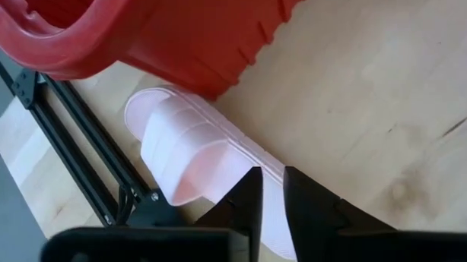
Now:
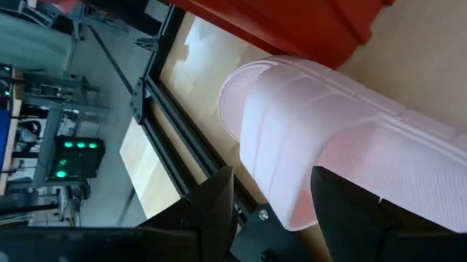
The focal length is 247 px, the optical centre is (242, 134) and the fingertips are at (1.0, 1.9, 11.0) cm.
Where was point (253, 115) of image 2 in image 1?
[155, 130]
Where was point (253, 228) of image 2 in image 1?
[145, 207]
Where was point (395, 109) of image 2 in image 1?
[237, 136]
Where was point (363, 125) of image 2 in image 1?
[219, 144]
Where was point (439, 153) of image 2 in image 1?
[252, 163]
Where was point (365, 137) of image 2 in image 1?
[220, 151]
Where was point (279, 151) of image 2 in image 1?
[169, 155]
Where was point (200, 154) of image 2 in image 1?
[100, 145]
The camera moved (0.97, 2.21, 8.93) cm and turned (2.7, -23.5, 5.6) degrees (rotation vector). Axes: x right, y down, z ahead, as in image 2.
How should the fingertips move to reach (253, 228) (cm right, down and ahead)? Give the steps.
In image 1: (145, 207)
Lens distortion: small
Without the rotation = (145, 207) rotated by (-2.7, 23.5, -5.6) degrees = (258, 219)
Shift in y = 219 - 228 = -9 px, too small to triangulate
Estimated depth ~ 22.9 cm
Right of the camera = (x - centre x) * depth / focal length = (253 - 242) * 22.9 / 247 = 1.0 cm
Down from the camera = (y - centre y) * depth / focal length = (228 - 134) * 22.9 / 247 = 8.7 cm
Offset = (right, down, depth) - fingertips = (1.0, 8.7, 22.9) - (1.0, 1.9, 11.0) = (0.0, 6.8, 11.9) cm
Between the fingers? no
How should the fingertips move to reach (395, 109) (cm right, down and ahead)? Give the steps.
In image 1: (237, 136)
Lens distortion: small
Without the rotation = (237, 136) rotated by (-2.7, 23.5, -5.6) degrees = (344, 144)
Shift in x = 344 - 395 = -51 px
Pixels from centre = 344 - 242 = 102 px
Depth = (focal length * move right - pixels from centre * move ahead) / shift = (247 * 0.97 - 102 * 8.93) / (-51) = (239.59 - 910.86) / (-51) = -671.27 / (-51) = 13.2 cm
Right of the camera = (x - centre x) * depth / focal length = (395 - 242) * 13.2 / 247 = 8.2 cm
Down from the camera = (y - centre y) * depth / focal length = (109 - 134) * 13.2 / 247 = -1.3 cm
Offset = (right, down, depth) - fingertips = (8.2, -1.3, 13.2) - (1.0, 1.9, 11.0) = (7.2, -3.2, 2.2) cm
Between the fingers? no
